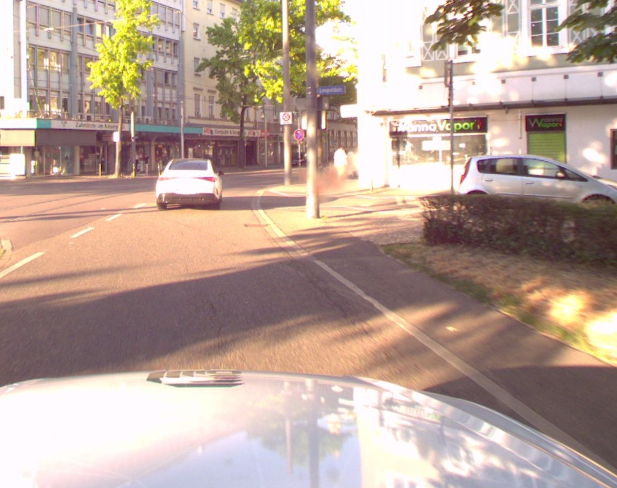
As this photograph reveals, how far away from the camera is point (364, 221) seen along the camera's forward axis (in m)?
13.8

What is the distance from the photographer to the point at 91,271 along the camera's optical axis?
746 centimetres

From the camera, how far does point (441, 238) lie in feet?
32.1

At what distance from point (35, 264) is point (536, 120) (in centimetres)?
2102

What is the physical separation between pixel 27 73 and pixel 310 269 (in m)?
35.0

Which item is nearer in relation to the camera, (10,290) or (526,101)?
(10,290)

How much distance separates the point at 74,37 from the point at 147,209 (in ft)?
96.8

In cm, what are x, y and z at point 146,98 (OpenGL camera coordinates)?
(-1428, 1246, -4815)

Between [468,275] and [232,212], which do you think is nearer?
[468,275]

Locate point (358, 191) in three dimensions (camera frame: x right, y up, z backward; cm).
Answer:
(188, 218, -2473)

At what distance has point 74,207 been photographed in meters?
16.4

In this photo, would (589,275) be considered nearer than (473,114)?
Yes

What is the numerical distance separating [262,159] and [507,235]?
6054 centimetres

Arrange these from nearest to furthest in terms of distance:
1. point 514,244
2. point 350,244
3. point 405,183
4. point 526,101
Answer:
1. point 514,244
2. point 350,244
3. point 526,101
4. point 405,183

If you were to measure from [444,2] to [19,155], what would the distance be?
117 ft

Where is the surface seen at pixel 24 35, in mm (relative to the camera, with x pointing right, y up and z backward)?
(-19121, 13707, -34726)

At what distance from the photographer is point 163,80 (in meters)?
50.2

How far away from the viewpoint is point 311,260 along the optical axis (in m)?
8.69

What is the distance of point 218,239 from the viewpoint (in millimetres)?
10731

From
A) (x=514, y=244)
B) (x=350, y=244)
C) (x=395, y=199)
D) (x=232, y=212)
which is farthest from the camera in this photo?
(x=395, y=199)

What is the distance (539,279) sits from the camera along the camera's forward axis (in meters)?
7.11

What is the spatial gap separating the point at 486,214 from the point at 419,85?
1708 cm

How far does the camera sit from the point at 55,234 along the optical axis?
1070 cm
